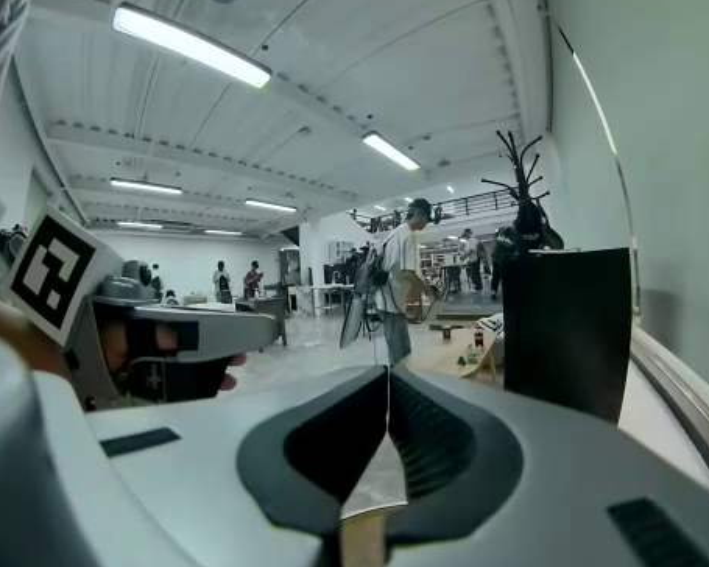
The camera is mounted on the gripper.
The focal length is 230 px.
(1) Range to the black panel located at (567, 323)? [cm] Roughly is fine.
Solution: approx. 50 cm
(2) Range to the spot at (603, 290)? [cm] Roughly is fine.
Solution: approx. 43 cm
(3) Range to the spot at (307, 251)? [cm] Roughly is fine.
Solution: approx. 457 cm
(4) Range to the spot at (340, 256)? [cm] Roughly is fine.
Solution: approx. 444 cm
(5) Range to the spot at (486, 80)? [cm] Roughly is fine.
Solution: approx. 147 cm
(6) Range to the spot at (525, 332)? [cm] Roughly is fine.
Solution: approx. 59 cm
